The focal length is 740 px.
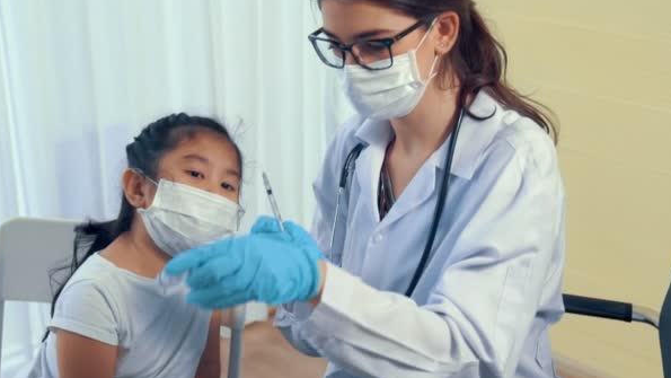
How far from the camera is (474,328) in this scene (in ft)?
3.14

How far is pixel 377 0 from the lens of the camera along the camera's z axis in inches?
41.6

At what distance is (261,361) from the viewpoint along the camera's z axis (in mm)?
2349

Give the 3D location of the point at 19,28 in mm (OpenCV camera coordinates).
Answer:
(-741, -376, 1746)

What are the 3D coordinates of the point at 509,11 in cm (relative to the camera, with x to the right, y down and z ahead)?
(51, -52, 219)

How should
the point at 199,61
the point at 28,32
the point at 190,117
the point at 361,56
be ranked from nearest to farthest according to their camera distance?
the point at 361,56, the point at 190,117, the point at 28,32, the point at 199,61

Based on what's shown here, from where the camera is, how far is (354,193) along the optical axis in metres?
1.32

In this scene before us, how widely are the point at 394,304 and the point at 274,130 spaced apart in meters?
1.49

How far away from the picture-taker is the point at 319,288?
88 centimetres

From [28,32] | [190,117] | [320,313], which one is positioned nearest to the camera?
[320,313]

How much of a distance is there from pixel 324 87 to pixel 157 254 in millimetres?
1261

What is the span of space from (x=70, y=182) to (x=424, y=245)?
3.74ft

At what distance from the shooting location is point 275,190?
8.06 ft

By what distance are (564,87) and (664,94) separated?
28 cm

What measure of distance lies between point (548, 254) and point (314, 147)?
151 centimetres

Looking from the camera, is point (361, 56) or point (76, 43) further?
point (76, 43)

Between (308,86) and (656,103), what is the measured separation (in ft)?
3.41

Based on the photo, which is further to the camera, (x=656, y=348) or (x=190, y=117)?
(x=656, y=348)

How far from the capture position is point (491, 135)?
1144 mm

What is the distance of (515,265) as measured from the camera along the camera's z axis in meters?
1.00

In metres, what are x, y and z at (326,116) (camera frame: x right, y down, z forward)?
(-0.03, -0.24, 2.48)

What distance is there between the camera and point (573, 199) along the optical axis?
2.19 m

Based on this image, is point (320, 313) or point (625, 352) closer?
point (320, 313)
